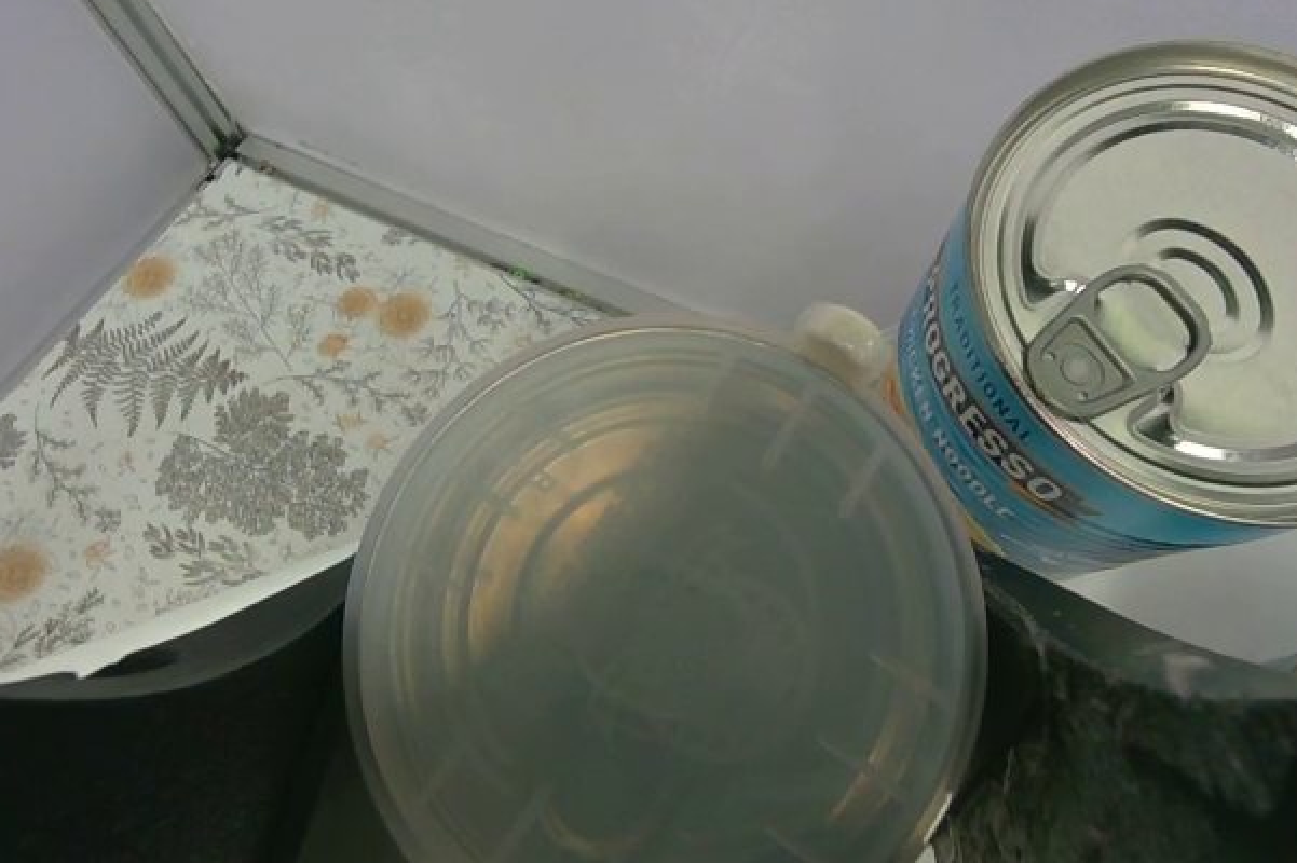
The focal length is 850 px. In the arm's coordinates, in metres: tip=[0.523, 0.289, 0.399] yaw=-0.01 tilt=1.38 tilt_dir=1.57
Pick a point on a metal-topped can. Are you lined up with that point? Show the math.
Metal-topped can: pixel (1131, 335)
Spot straight below the gripper: (711, 748)
Error right in the image ≈ 0.076 m
Error up in the image ≈ 0.019 m
Image right, in the arm's axes = (cos(yaw), sin(yaw)) = (cos(-0.01), sin(-0.01)) = (1.000, -0.010)
Image up, in the arm's axes = (-sin(yaw), cos(yaw)) = (0.010, 1.000)
Move = error right × image right + error up × image up = 0.076 × (1.000, -0.010) + 0.019 × (0.010, 1.000) = (0.076, 0.018) m
Goal = tip + move = (0.523, 0.289) + (0.076, 0.018) = (0.599, 0.307) m
Distance to move = √(0.076² + 0.018²) = 0.078 m
Lined up (within 0.02 m)? 0.078 ≥ 0.02, so no
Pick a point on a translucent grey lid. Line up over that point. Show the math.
Translucent grey lid: pixel (665, 622)
Spot straight below the gripper: (711, 748)
Error right in the image ≈ 0.002 m
Error up in the image ≈ -0.036 m (as if seen from straight overhead; perspective puts the point's pixel above the landing spot)
Image right, in the arm's axes = (cos(yaw), sin(yaw)) = (cos(-0.01), sin(-0.01)) = (1.000, -0.010)
Image up, in the arm's axes = (-sin(yaw), cos(yaw)) = (0.010, 1.000)
Move = error right × image right + error up × image up = 0.002 × (1.000, -0.010) + (-0.036) × (0.010, 1.000) = (0.002, -0.036) m
Goal = tip + move = (0.523, 0.289) + (0.002, -0.036) = (0.525, 0.253) m
Distance to move = √(0.002² + (-0.036)²) = 0.036 m
Already lined up (within 0.02 m)? 0.036 ≥ 0.02, so no
